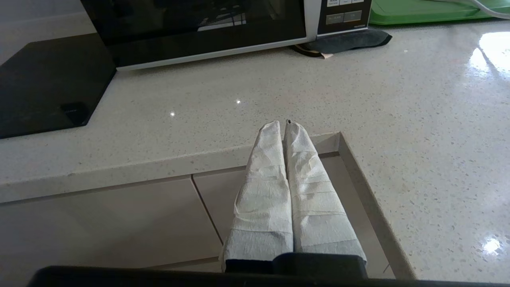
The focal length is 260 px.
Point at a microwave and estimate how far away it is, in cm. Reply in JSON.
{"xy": [156, 32], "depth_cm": 44.3}
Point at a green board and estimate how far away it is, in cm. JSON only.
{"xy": [393, 12], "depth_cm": 54.5}
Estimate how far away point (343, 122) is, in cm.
35.5
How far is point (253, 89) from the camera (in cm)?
43.2
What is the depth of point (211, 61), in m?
0.52
